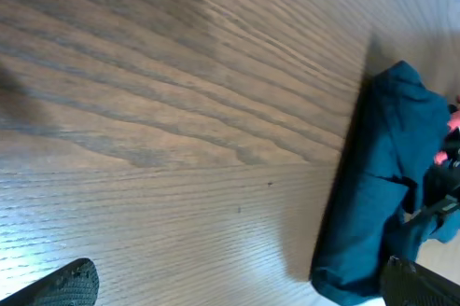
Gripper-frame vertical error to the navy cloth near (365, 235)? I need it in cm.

15 down

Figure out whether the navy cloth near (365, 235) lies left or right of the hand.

right

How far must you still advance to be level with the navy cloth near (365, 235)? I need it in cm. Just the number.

21

